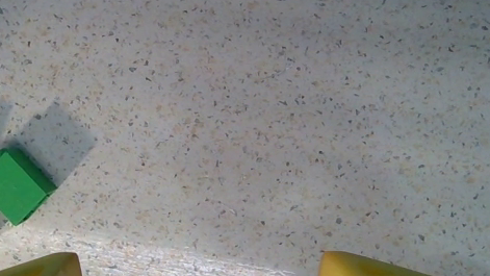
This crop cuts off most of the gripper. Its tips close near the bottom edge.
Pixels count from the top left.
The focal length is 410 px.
how far do I still have to push forward to be even with the small green brick -> 5.7 inches.
In image terms, is the small green brick left of the end effector? -> Yes.
